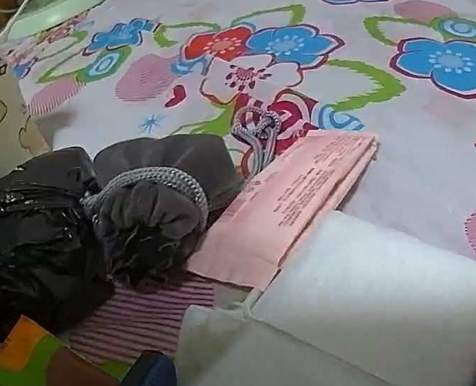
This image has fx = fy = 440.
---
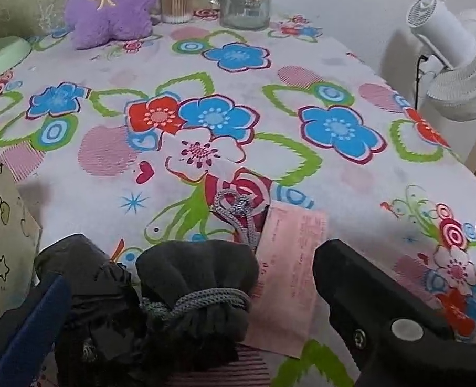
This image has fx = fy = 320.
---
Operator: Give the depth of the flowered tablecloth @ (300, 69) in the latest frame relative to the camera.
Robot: About 362 mm.
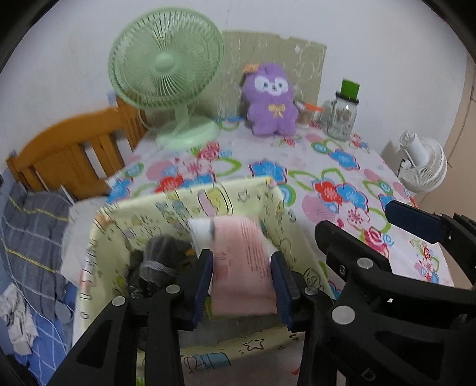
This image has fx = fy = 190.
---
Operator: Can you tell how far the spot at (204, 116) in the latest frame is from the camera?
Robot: About 508 mm.
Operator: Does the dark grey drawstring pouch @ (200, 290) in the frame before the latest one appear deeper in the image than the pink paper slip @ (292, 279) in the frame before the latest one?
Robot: No.
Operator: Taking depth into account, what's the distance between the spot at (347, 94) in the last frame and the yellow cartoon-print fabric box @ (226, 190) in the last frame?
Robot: About 463 mm.
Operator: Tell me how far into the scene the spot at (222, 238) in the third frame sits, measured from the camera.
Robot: About 137 mm.
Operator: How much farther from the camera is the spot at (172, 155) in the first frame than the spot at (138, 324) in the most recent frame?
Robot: 102 mm.
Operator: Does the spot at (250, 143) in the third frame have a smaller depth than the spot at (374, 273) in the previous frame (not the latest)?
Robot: No.
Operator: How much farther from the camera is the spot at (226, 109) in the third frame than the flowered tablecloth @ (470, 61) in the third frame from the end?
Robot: 301 mm.
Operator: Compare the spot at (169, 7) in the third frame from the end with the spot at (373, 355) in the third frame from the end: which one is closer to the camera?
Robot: The spot at (373, 355) in the third frame from the end.
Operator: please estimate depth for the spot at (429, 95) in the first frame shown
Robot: About 220 mm.
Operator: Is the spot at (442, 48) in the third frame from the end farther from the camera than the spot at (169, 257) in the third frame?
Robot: Yes.
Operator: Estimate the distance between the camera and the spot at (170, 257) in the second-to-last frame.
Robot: About 147 mm.
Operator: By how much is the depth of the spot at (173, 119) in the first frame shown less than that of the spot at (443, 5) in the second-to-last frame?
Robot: 230 mm.
